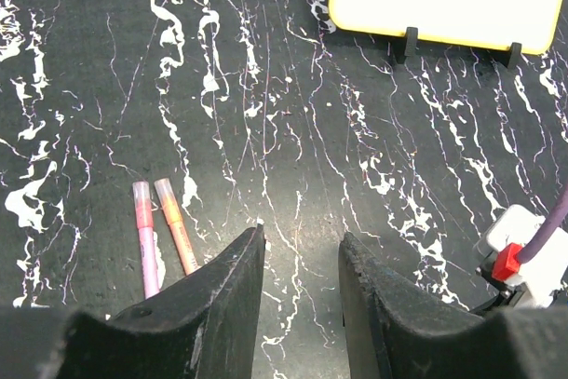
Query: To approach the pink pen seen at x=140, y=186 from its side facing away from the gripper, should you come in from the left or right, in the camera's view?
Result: left
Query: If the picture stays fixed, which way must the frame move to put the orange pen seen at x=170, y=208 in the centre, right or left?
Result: left
